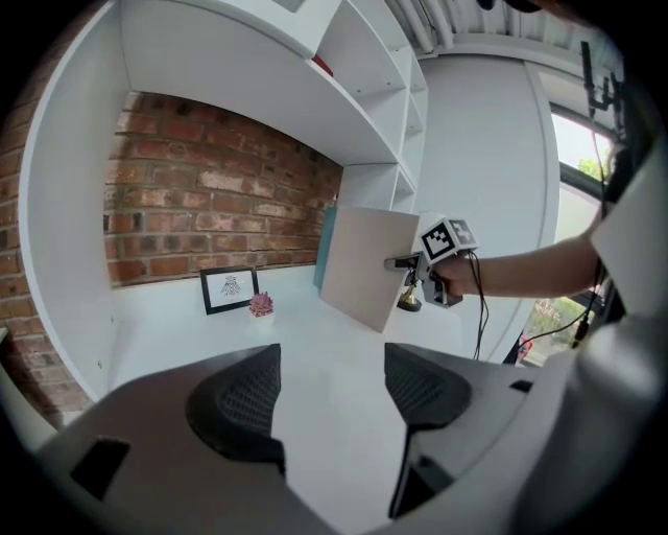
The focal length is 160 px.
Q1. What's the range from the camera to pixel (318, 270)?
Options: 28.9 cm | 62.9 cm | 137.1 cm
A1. 62.9 cm

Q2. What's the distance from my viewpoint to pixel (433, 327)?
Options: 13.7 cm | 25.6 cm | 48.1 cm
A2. 48.1 cm

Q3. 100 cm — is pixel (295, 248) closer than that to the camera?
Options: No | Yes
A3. Yes

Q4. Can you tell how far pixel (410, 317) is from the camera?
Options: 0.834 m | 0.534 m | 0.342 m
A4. 0.534 m

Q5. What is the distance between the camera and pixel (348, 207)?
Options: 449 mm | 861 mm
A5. 449 mm

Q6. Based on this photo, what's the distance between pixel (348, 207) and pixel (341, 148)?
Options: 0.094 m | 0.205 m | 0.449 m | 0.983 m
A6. 0.205 m

